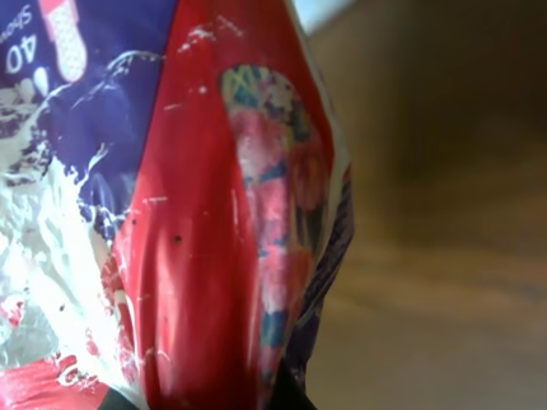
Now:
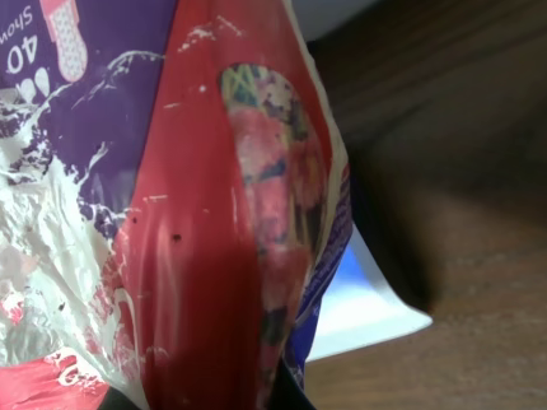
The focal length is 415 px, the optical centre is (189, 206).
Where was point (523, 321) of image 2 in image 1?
out of view
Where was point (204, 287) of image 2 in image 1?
moved
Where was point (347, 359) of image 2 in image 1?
[321, 28]
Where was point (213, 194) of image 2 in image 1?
moved
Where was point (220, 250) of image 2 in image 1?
moved
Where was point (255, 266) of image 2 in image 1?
moved
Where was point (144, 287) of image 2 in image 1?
moved
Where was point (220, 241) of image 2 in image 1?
moved
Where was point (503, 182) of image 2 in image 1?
out of view
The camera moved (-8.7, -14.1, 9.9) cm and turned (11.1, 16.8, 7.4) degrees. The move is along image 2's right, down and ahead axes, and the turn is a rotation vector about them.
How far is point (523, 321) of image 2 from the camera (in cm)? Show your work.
Match in image 1: out of view, so can't triangulate
Depth: about 15.7 cm
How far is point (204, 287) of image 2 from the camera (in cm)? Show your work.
Match in image 1: it moved, so can't triangulate
Depth: about 6.0 cm
